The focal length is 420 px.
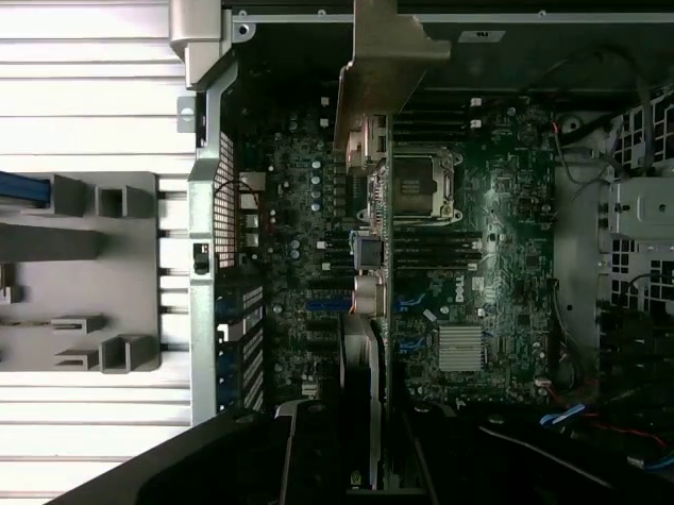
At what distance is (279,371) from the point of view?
0.415m

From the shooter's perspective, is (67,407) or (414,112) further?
(67,407)

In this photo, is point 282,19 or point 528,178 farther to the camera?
point 528,178

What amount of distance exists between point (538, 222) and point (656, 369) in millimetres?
158

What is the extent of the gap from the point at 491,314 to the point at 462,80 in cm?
22.4

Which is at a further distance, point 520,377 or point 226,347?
point 520,377

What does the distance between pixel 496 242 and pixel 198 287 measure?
287 mm

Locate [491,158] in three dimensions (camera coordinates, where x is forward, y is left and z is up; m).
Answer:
(0.410, -0.152, 0.092)

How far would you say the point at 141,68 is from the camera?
432 millimetres

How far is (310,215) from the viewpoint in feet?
1.355

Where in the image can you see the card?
(389, 273)

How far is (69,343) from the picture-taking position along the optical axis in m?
0.432

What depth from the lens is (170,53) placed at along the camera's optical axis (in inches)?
16.94

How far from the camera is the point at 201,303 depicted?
0.266 m

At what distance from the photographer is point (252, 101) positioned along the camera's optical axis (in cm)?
35.3

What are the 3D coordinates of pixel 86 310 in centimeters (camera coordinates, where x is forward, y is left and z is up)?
(43.3, 26.2, -6.1)

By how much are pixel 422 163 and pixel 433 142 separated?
0.023 meters

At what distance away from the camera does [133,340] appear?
15.97 inches
